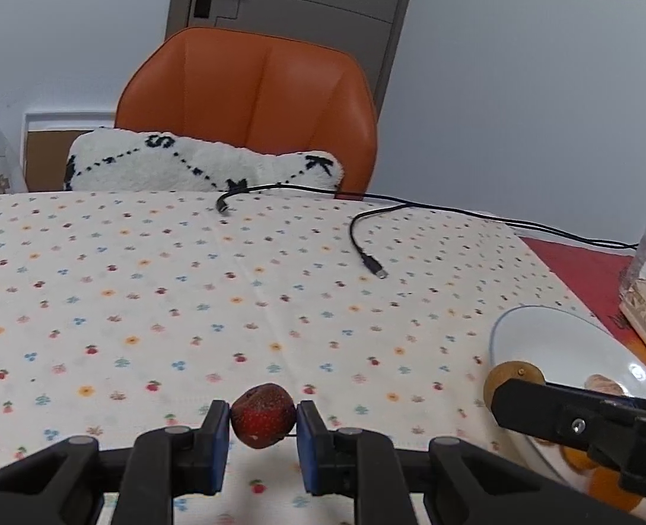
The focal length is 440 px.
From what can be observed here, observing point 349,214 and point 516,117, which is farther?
point 516,117

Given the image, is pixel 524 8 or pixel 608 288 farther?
pixel 524 8

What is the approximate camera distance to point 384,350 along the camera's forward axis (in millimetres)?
302

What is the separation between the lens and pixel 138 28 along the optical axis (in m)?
1.30

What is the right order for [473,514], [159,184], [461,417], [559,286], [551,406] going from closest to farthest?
[473,514], [551,406], [461,417], [559,286], [159,184]

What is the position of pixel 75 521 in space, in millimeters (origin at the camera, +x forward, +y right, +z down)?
(62, -45, 47)

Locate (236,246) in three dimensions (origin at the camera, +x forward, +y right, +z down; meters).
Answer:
(0.372, -0.073, -0.014)

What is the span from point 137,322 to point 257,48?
27.99 inches

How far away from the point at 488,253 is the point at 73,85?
58.23 inches

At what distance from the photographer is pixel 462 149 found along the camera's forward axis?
136.6cm

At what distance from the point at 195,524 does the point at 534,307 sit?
0.29 m

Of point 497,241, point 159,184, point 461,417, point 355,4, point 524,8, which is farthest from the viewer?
point 355,4

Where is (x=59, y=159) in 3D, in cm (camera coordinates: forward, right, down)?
(132.3, -90.6, -38.6)

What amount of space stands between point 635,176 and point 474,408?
87.7cm

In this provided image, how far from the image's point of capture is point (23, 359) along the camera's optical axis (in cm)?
20.6

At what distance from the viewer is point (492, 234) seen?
56.3 cm

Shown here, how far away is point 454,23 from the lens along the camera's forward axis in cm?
134.4

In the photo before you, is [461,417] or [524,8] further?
[524,8]

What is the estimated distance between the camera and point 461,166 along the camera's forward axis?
1374 mm

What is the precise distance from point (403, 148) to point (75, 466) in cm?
170.4

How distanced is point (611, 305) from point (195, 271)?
523mm

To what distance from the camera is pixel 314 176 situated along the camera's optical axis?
2.434 feet

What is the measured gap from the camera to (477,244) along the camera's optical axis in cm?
51.0
